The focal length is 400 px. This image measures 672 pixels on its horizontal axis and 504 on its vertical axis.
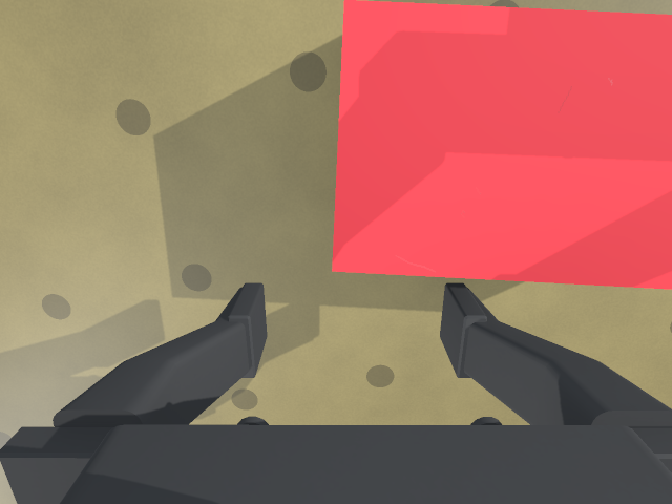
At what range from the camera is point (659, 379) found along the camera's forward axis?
0.534 feet

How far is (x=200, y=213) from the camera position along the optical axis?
143 millimetres

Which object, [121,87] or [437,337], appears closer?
[121,87]

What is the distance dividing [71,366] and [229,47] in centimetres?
14.3

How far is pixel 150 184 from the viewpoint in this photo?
139mm

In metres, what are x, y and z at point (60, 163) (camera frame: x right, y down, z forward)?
(-0.094, -0.030, 0.138)

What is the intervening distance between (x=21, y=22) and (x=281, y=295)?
0.118 m

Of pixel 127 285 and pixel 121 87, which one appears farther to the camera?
pixel 127 285

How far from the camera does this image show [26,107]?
0.131 meters

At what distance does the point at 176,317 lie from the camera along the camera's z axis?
0.521 feet

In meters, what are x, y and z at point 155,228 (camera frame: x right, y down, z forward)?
(-0.065, -0.008, 0.145)

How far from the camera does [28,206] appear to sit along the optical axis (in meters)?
0.144

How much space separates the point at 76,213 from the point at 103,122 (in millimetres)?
35

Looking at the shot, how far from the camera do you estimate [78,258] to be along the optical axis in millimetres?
151

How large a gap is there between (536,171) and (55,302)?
172mm

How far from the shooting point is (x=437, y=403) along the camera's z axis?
171 millimetres
